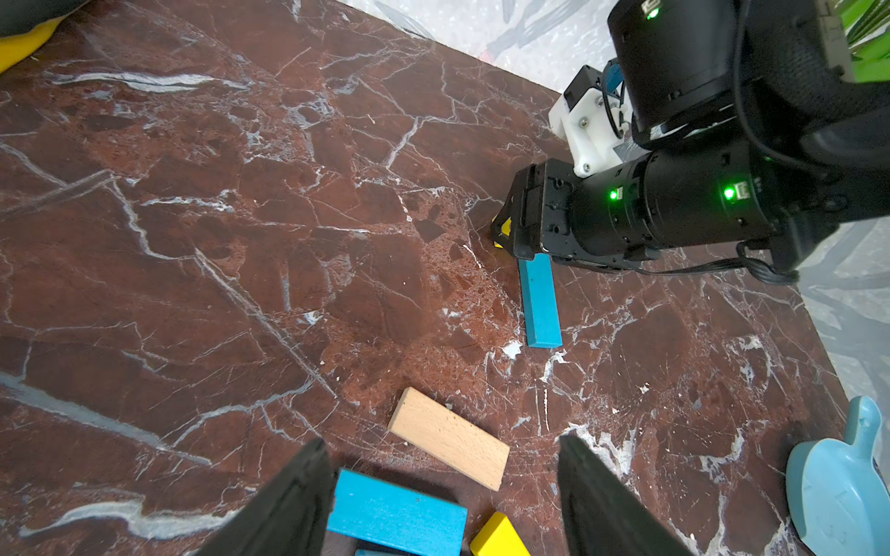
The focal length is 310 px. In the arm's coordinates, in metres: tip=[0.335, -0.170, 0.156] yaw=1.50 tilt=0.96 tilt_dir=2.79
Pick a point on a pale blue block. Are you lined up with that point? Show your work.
Pale blue block: pixel (384, 514)
Going straight down, the gripper lands at: (367, 443)
Error right in the picture ≈ 0.012 m
Error up in the picture ≈ -0.037 m
Picture right, in the arm's axes = (cos(yaw), sin(yaw)) = (cos(1.50), sin(1.50)) = (0.071, 0.997)
Picture up, in the arm's axes = (-sin(yaw), cos(yaw)) = (-0.997, 0.071)
Move = error right * picture right + error up * picture up = 0.012 * (0.071, 0.997) + (-0.037) * (-0.997, 0.071) = (0.038, 0.009) m
Target = tip + move = (0.335, -0.170) + (0.038, 0.009) = (0.373, -0.161) m
Length of the move = sqrt(0.038^2 + 0.009^2) = 0.039 m
Lined up (within 0.02 m)? 0.039 >= 0.02, so no
